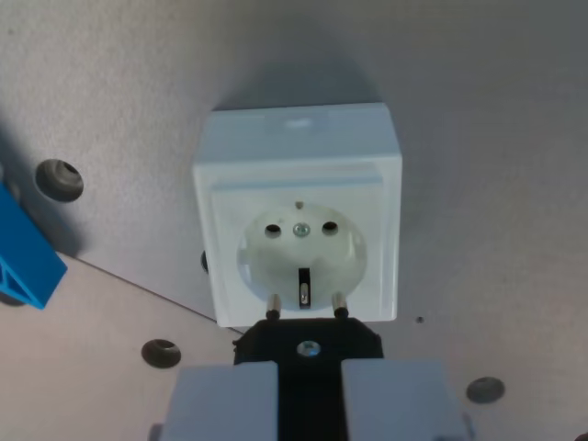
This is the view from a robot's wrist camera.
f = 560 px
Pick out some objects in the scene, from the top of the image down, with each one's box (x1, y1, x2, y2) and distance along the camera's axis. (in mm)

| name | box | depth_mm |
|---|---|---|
| white power socket | [193, 104, 401, 326] | 167 |
| blue plastic part | [0, 184, 67, 309] | 206 |

